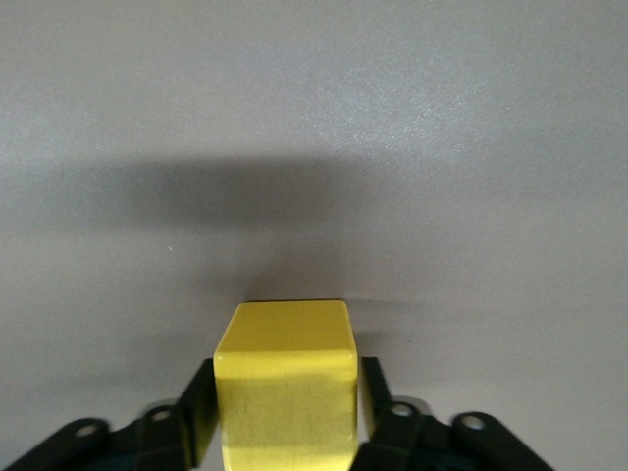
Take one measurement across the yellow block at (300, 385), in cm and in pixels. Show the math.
True size ≈ 4.7 cm
Edge pixels: (217, 385), (356, 385)
Size in the image = 356 - 217 = 139 px
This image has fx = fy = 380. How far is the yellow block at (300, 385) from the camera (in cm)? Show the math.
Depth = focal length * true size / size in the image = 380 * 4.7 / 139 = 12.8 cm
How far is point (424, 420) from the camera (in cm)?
11.2
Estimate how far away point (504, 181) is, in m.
0.161
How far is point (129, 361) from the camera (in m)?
0.178
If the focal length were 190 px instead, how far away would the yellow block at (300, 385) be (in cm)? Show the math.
Depth = focal length * true size / size in the image = 190 * 4.7 / 139 = 6.4 cm
